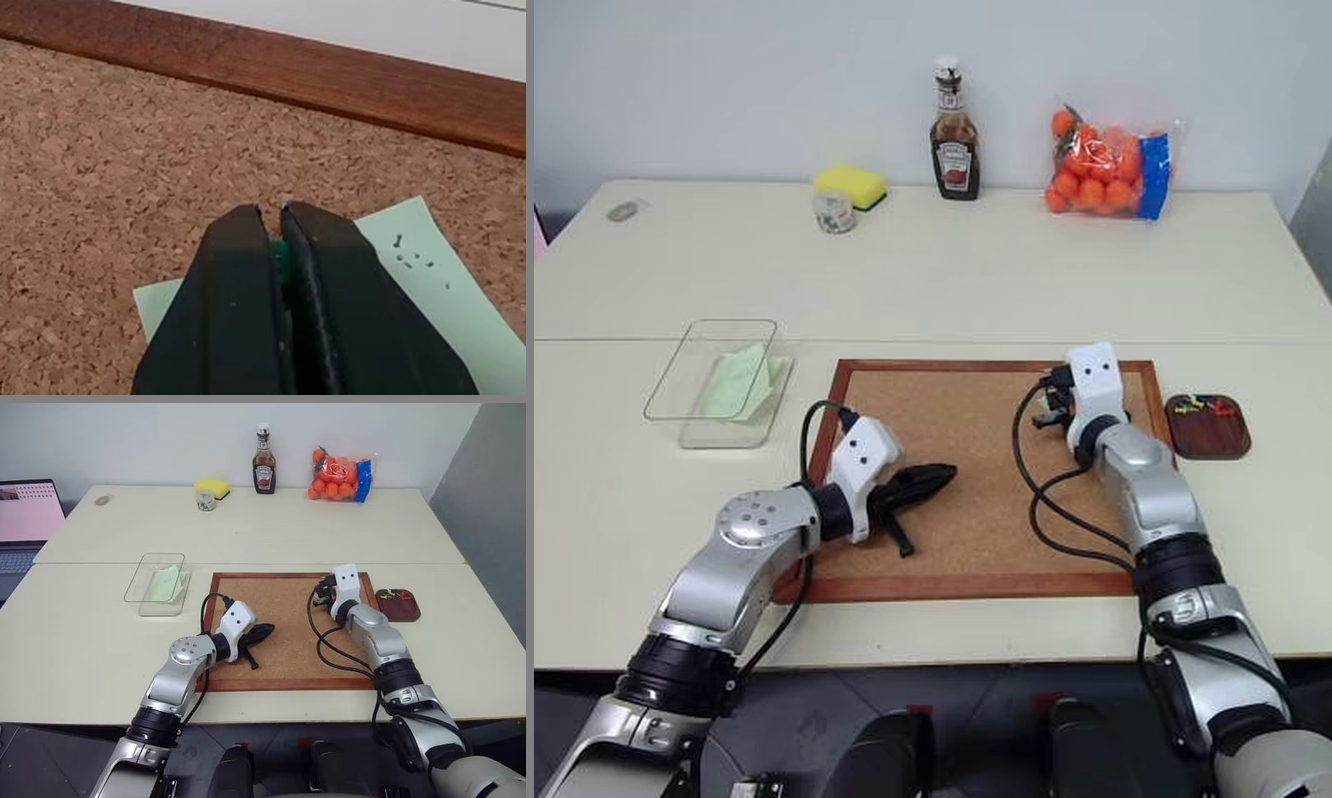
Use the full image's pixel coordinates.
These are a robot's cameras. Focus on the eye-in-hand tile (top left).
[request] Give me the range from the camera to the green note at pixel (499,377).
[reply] 9.7 centimeters.
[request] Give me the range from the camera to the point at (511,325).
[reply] 10.3 centimeters.
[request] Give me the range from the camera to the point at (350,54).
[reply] 14.0 centimeters.
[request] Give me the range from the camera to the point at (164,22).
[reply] 14.5 centimeters.
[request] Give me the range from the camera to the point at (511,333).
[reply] 10.2 centimeters.
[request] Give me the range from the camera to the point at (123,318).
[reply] 10.4 centimeters.
